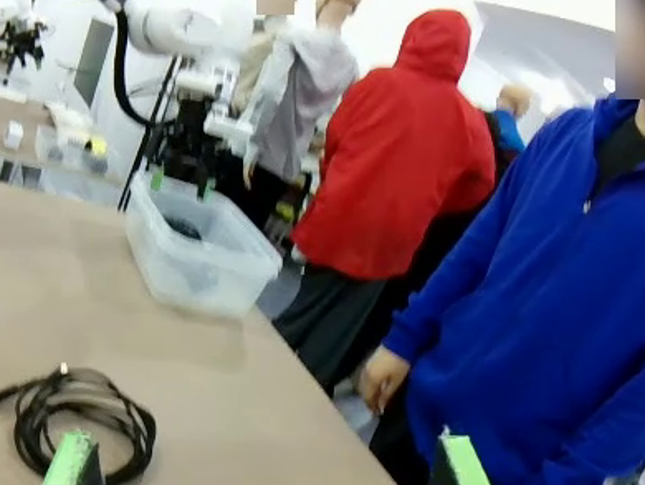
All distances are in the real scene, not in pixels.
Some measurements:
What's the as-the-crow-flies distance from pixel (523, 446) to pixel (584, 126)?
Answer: 48.0 centimeters
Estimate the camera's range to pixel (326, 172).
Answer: 201.6 centimeters
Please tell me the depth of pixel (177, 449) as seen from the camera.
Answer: 58.9 centimeters
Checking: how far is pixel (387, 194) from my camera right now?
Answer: 194.4 centimeters
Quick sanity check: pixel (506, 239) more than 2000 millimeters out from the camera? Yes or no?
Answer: No
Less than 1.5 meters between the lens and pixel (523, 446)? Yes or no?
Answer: Yes
